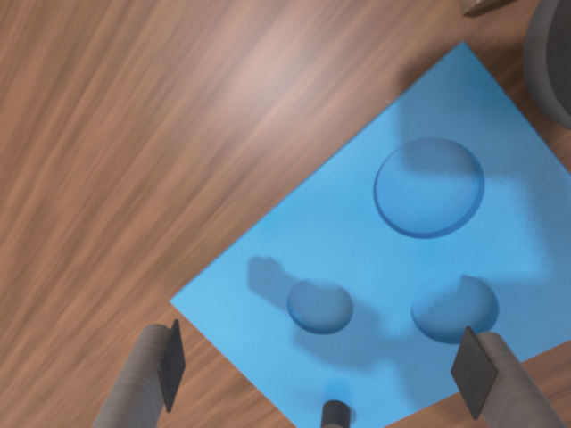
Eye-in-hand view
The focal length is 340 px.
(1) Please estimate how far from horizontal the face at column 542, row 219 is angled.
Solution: 0°
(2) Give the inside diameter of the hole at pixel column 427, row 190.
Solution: 0.04 m
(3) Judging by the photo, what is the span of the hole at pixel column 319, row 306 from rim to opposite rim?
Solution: 0.03 m
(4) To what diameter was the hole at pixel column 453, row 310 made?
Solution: 0.03 m
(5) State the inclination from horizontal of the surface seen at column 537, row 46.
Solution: 90°
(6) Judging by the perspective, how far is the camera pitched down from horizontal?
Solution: 68°
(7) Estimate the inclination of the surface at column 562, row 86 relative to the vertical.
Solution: 0°
